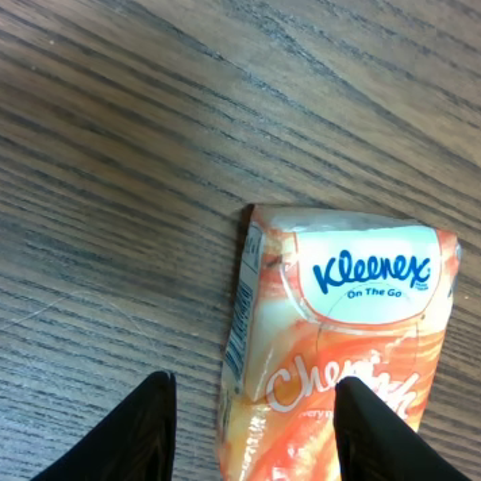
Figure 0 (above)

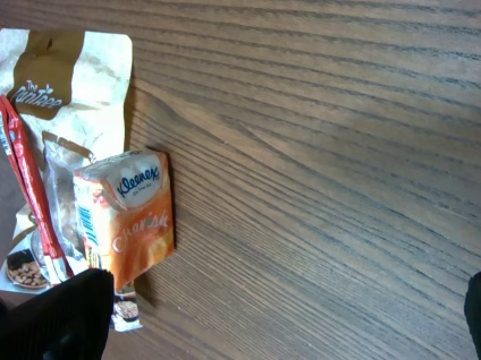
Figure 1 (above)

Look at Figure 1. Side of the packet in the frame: left.
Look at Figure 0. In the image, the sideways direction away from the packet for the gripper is left.
